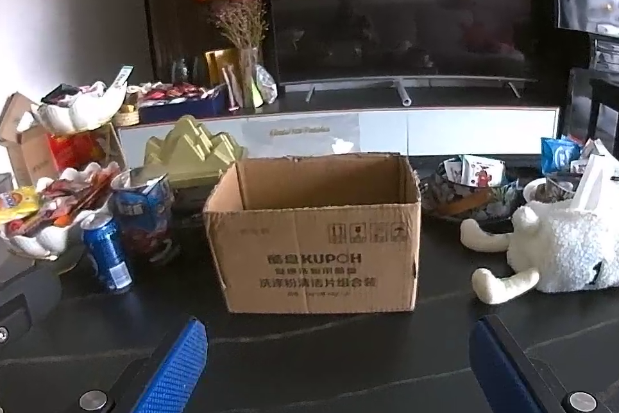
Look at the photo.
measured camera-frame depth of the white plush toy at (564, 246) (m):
0.431
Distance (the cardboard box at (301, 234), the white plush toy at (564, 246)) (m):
0.321
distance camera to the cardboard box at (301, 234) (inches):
16.2
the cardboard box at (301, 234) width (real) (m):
0.229
